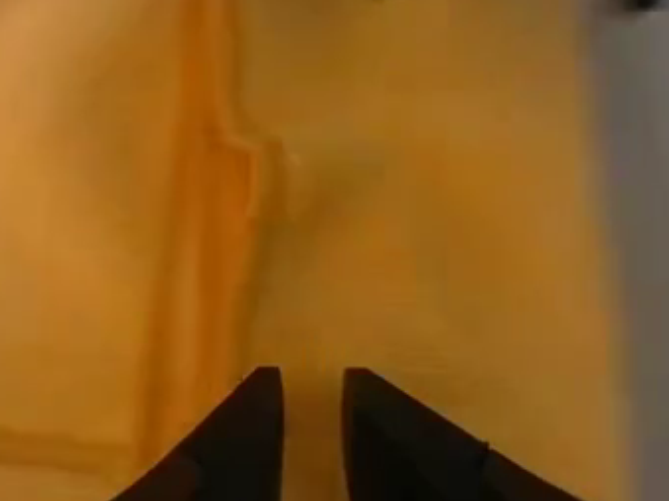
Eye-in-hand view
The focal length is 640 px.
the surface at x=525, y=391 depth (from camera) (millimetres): 133
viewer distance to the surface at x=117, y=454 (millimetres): 116
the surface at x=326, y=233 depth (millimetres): 136
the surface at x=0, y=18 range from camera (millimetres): 144
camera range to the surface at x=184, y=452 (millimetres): 70
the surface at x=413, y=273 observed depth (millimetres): 136
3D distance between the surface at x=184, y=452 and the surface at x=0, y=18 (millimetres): 123
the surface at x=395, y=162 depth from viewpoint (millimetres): 144
